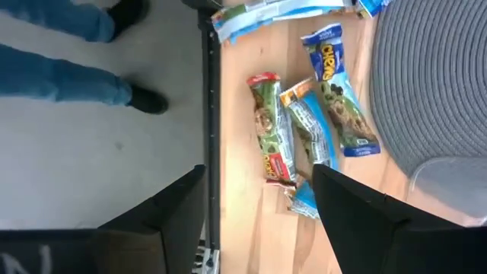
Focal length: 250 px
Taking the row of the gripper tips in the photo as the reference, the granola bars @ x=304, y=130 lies above it.
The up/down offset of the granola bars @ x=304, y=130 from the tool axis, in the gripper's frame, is 32 mm down.
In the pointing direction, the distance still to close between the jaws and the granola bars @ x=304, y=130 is 148 mm.
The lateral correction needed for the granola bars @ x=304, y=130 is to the right.
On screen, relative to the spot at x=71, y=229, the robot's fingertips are higher.
